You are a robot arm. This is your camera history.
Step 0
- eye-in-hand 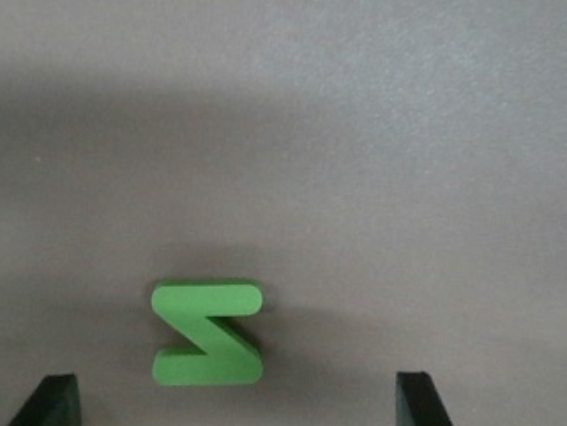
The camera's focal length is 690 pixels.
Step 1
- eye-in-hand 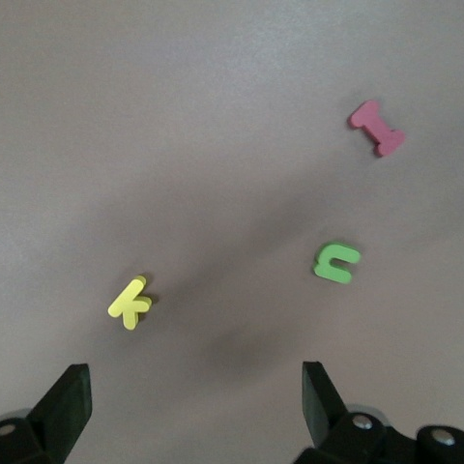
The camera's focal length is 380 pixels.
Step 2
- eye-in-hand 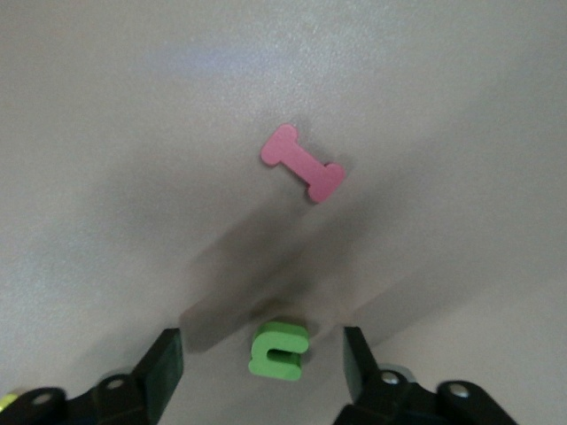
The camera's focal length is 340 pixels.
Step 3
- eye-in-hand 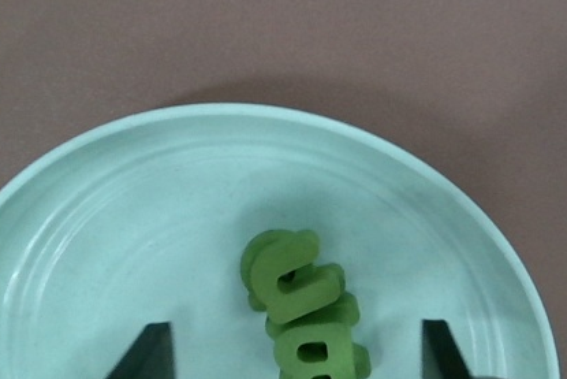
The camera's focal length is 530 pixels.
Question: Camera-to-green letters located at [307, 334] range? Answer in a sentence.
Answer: The green letters located at [307, 334] sit about 0.164 m away.

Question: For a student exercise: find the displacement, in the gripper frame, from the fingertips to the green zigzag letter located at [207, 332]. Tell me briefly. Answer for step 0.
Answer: Approximately 0.011 m left, 0.003 m up and 0.034 m forward.

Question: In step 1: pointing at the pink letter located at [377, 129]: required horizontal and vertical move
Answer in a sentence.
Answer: You'd go 0.101 m right and 0.113 m up.

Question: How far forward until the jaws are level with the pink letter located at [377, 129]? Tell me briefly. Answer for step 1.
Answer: 0.062 m ahead.

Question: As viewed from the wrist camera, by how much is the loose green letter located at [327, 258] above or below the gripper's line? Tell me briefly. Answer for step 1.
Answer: 0.036 m up in the tool frame.

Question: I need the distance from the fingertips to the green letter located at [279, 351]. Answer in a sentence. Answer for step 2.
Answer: I'd put it at 0.011 m.

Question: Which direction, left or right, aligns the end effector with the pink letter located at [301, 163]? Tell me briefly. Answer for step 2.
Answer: Should be right.

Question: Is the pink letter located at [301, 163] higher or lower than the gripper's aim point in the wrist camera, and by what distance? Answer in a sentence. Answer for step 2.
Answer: That's 0.082 m up, gripper frame.

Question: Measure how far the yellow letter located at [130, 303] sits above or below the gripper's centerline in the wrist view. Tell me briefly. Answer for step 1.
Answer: Estimate: 0.004 m up.

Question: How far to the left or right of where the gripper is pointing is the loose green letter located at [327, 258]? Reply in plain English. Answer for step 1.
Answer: 0.078 m right to line up with the loose green letter located at [327, 258].

